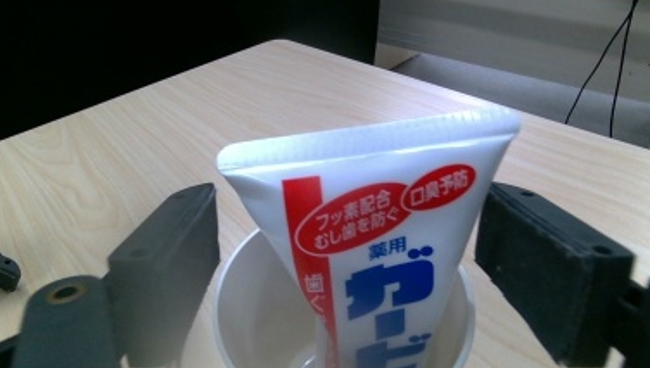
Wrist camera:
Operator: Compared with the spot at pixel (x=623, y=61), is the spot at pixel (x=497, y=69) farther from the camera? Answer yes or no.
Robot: yes
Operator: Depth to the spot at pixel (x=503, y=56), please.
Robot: 1.351 meters
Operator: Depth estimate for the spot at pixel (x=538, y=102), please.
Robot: 1.351 meters
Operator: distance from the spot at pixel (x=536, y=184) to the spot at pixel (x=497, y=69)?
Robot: 1.275 meters
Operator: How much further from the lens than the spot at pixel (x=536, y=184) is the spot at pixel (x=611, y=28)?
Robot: 0.811 meters
